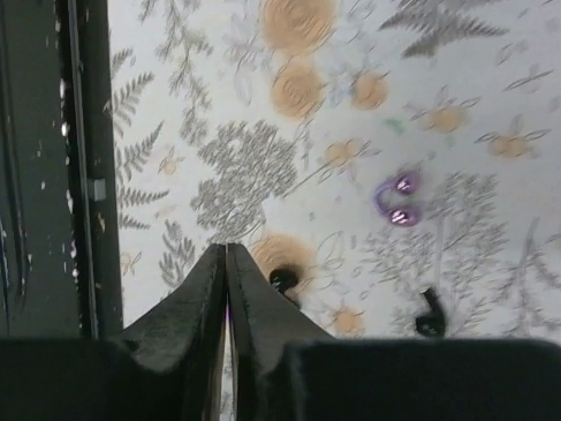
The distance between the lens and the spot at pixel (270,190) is 300 mm.
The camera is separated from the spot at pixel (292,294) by 315 mm.
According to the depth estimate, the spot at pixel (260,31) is 276 mm from the camera.
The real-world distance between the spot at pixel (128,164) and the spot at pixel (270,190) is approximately 93 mm.
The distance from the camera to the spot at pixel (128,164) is 310 mm.
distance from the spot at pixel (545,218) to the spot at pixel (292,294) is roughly 146 mm
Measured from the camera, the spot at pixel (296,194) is 298 mm away.
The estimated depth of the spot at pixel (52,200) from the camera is 324 mm.
